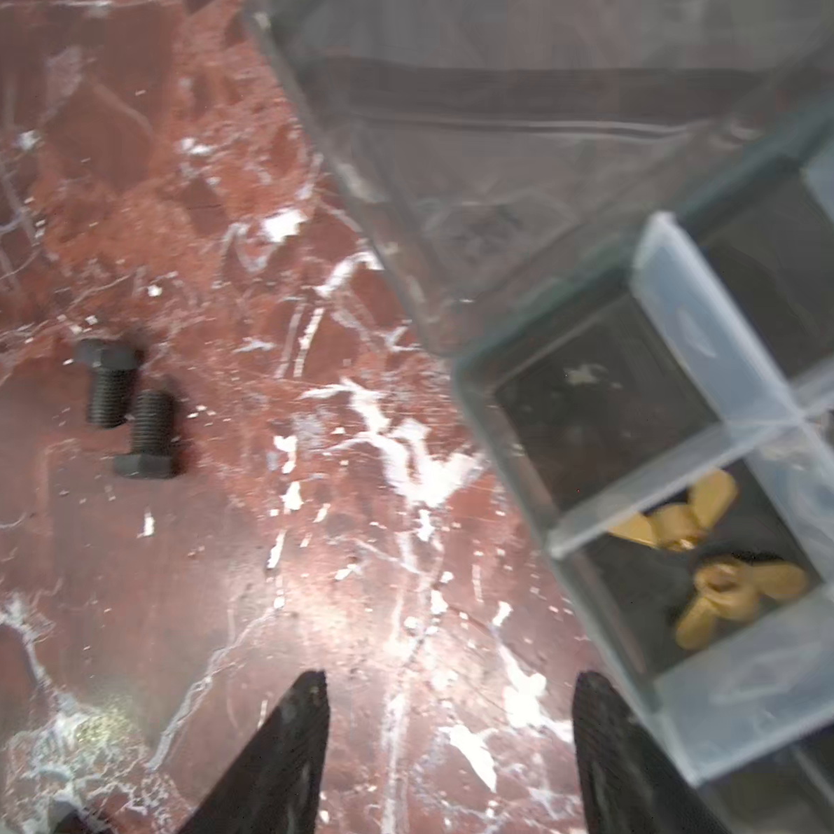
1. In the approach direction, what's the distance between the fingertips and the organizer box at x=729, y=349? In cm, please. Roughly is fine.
I'd say 7cm.
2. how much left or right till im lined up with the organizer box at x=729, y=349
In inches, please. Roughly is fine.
Should be 3in to the right.
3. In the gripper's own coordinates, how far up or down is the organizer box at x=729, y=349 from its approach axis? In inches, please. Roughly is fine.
Shift 2in up.
